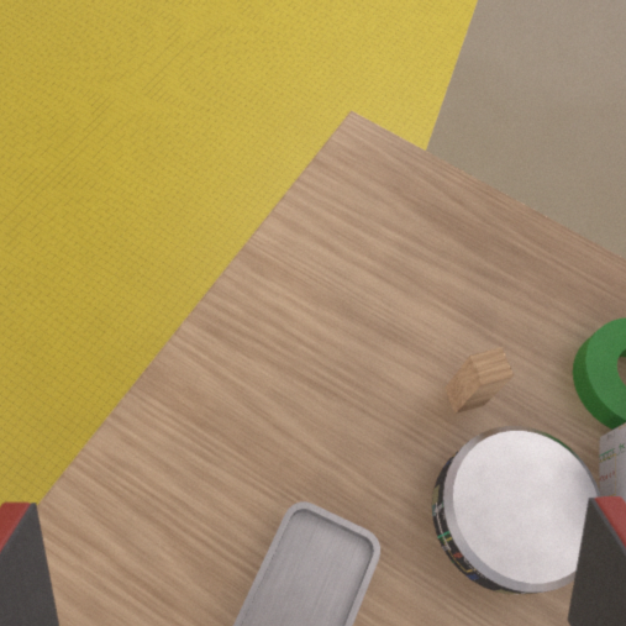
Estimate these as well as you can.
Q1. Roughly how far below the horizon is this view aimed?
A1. 65°

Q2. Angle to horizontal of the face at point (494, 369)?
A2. 0°

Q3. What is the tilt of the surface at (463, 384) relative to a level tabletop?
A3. 90°

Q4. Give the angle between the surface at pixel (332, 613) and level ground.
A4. 0°

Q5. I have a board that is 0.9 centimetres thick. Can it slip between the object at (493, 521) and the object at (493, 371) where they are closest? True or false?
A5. True

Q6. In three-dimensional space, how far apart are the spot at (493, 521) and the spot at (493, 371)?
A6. 7.7 centimetres

